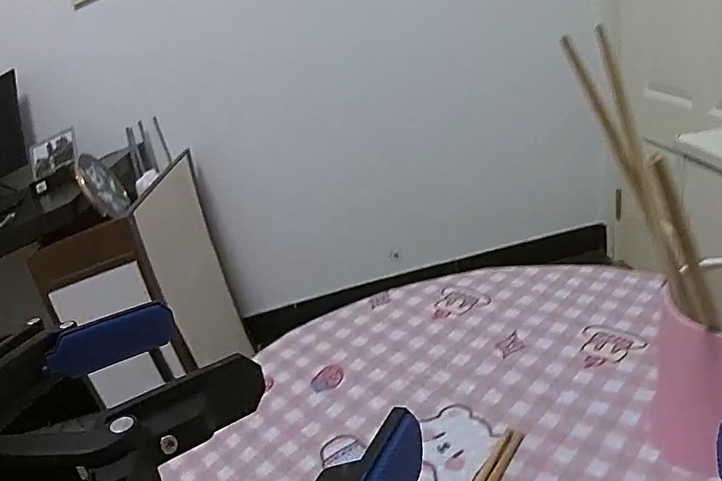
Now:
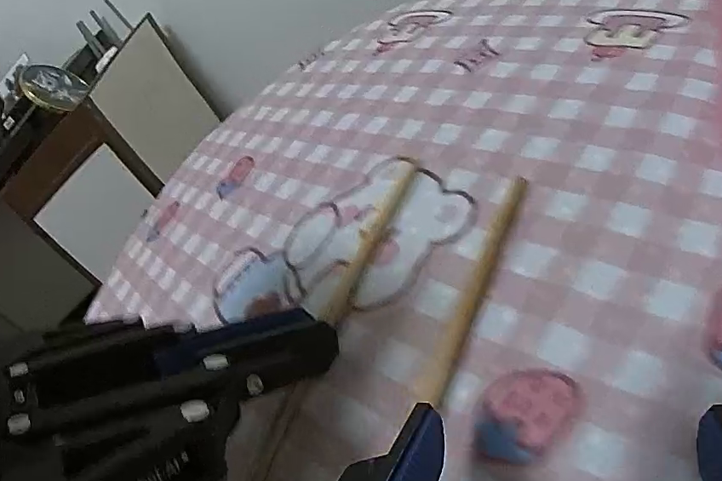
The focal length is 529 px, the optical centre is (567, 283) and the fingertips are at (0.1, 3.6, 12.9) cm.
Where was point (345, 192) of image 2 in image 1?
[423, 419]
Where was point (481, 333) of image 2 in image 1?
out of view
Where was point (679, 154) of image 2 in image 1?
[628, 434]
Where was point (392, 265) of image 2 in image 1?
[461, 473]
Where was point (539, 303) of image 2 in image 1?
out of view
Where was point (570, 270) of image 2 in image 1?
out of view
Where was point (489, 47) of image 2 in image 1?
[518, 339]
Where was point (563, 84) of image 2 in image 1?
[565, 380]
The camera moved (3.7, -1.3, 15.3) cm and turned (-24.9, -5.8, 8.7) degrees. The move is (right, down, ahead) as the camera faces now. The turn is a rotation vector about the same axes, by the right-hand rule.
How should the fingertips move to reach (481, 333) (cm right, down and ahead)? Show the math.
In image 1: out of view, so can't triangulate
Depth ≈ 15.8 cm
Right of the camera = (x - centre x) × depth / focal length = (481 - 567) × 15.8 / 529 = -2.6 cm
Down from the camera = (y - centre y) × depth / focal length = (333 - 283) × 15.8 / 529 = 1.5 cm
From the fingertips = (right, down, depth) - fingertips = (-2.6, 1.5, 15.8) - (0.1, 3.6, 12.9) = (-2.7, -2.1, 2.9) cm
Is that point where the fingertips would close? no
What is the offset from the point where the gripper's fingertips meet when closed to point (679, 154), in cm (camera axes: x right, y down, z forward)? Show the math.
In image 1: (628, 434)
Lens distortion: too large to triangulate
Depth ≈ 18.2 cm
Right of the camera ≈ 4.0 cm
Down from the camera ≈ -4.6 cm
From the fingertips = (right, down, depth) - fingertips = (4.0, -4.6, 18.2) - (0.1, 3.6, 12.9) = (3.9, -8.2, 5.3) cm
Is that point where the fingertips would close? no
